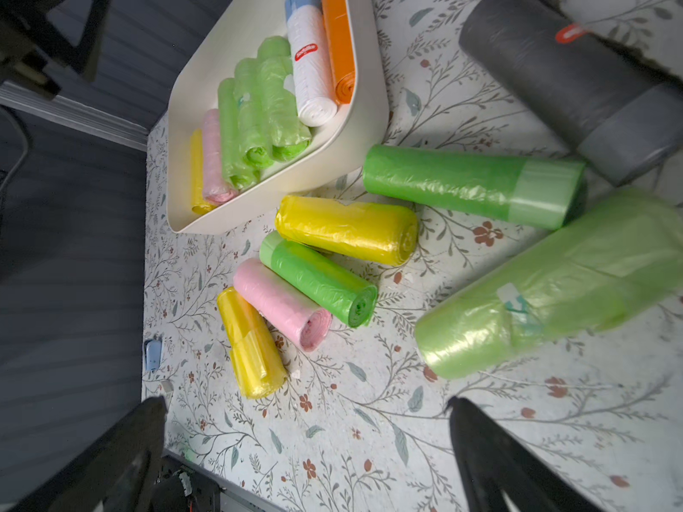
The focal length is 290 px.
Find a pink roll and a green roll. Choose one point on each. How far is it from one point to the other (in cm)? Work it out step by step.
Pink roll: pixel (281, 303), depth ≈ 30.9 cm
Green roll: pixel (614, 262), depth ≈ 14.5 cm
Offset in the image plane ≈ 19.1 cm
Depth offset = 30.9 - 14.5 = 16.4 cm
Straight-line distance = sqrt(offset in the image plane^2 + depth offset^2) = sqrt(19.1^2 + 16.4^2) = 25.2 cm
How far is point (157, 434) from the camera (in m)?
0.09
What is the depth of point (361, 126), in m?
0.25
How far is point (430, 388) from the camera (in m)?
0.24
